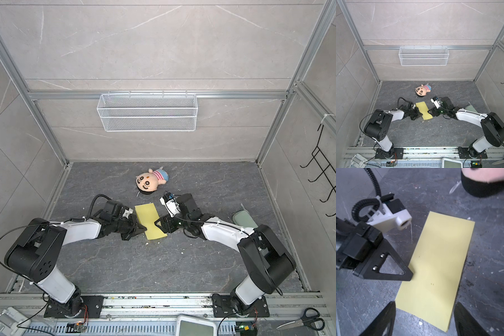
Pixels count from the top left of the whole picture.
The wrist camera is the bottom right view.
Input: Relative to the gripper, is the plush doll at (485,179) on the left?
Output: no
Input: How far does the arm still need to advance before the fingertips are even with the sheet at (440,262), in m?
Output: 0.103m
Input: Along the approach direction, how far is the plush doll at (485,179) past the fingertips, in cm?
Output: 12.0cm
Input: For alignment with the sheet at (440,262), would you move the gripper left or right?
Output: right
